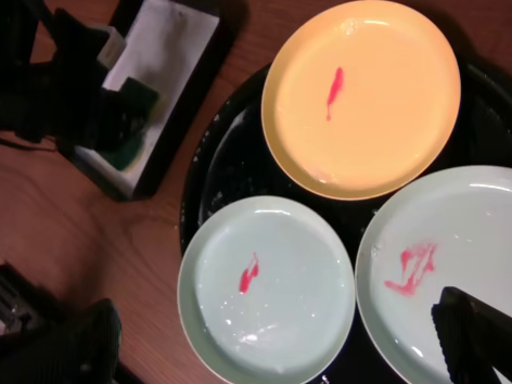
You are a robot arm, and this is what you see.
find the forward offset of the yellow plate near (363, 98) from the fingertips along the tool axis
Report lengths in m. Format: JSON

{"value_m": 0.274}

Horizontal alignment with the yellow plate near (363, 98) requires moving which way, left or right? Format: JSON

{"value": "right"}

